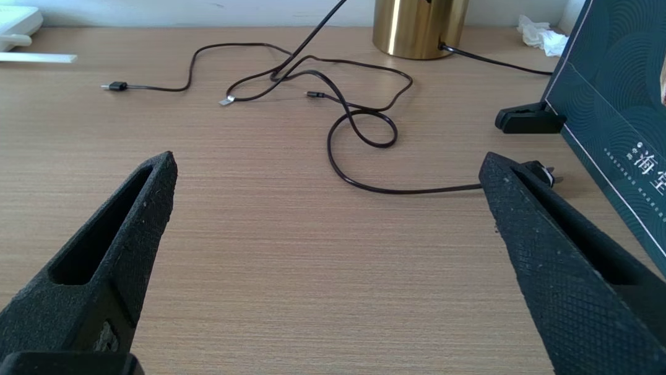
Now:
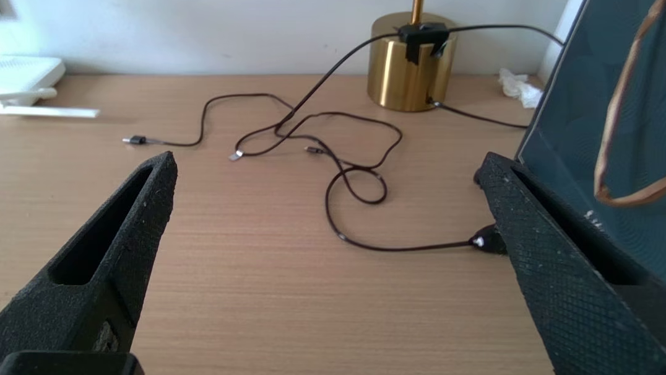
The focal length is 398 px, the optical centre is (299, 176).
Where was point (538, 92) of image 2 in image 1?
[563, 37]
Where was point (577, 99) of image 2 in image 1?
[623, 14]
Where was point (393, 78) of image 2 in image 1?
[403, 19]
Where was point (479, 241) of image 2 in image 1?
hidden
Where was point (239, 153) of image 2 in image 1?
[230, 98]
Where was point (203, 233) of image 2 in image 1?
[186, 177]
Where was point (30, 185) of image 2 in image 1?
out of view
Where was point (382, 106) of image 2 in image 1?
[390, 54]
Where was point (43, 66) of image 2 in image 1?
[17, 13]
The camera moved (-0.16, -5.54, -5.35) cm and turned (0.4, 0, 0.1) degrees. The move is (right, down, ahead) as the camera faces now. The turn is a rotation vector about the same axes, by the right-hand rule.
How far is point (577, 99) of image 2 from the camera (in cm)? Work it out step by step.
Same point in image 1: (623, 14)
Lens distortion: small
Corrected for the turn = (623, 14) rotated by (-0.4, 0, -0.1) degrees = (622, 17)
Shift in y = 17 − 99 = -82 px
Pixels from centre = 17 − 176 = -159 px
Depth = (focal length × move down − pixels from centre × move ahead) ÷ shift = (398 × (-5.54) − (-159) × (-5.35)) ÷ (-82) = (-2204.92 − 850.65) ÷ (-82) = -3055.57 ÷ (-82) = 37.3 cm
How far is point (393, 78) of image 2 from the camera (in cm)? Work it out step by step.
Same point in image 1: (403, 19)
Lens distortion: small
Corrected for the turn = (403, 19) rotated by (-0.4, 0, -0.1) degrees = (402, 22)
Shift in y = 22 − 78 = -56 px
Pixels from centre = 22 − 176 = -154 px
Depth = (focal length × move down − pixels from centre × move ahead) ÷ shift = (398 × (-5.54) − (-154) × (-5.35)) ÷ (-56) = (-2204.92 − 823.9) ÷ (-56) = -3028.82 ÷ (-56) = 54.1 cm
